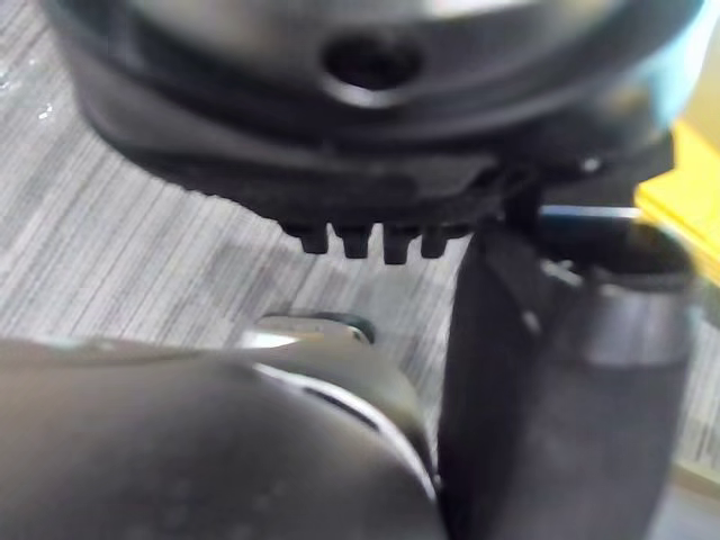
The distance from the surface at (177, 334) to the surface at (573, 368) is 617 mm.
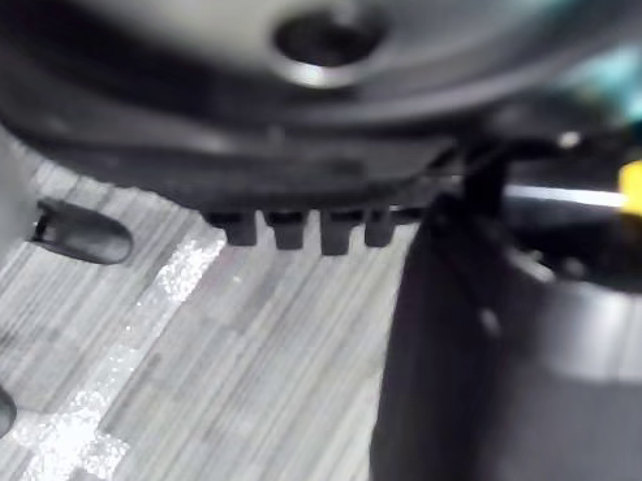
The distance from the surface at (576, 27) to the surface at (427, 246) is 31 mm.
